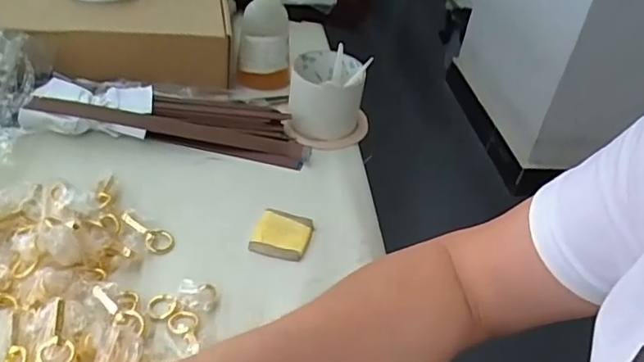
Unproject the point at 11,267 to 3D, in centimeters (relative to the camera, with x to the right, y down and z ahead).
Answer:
(-23.5, 6.5, 41.8)

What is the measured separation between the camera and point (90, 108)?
54.9 cm

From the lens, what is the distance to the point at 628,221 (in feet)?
0.916

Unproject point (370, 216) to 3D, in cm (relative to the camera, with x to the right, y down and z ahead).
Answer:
(4.7, 3.4, 53.2)

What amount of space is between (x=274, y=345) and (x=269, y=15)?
46.7 cm

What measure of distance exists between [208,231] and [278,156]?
0.106m

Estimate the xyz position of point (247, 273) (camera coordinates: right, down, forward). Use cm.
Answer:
(-7.2, 8.9, 53.3)

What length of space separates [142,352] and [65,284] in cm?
7.3

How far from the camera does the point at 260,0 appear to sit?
63.4 cm

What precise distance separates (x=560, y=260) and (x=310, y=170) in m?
0.300

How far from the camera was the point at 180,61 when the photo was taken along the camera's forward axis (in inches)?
23.29

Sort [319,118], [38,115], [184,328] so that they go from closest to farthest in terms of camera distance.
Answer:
[184,328] < [38,115] < [319,118]

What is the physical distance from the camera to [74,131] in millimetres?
556

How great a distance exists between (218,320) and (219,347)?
11.3 cm

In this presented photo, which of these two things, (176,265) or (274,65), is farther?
(274,65)

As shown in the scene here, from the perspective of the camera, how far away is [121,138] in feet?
1.857

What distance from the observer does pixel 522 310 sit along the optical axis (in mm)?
372

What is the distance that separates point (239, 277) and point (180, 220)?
0.297ft

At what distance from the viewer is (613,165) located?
297mm

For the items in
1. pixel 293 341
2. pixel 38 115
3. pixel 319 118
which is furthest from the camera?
pixel 319 118

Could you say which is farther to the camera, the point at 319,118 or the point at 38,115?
the point at 319,118

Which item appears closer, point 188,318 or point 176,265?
point 188,318

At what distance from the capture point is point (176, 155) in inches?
22.54
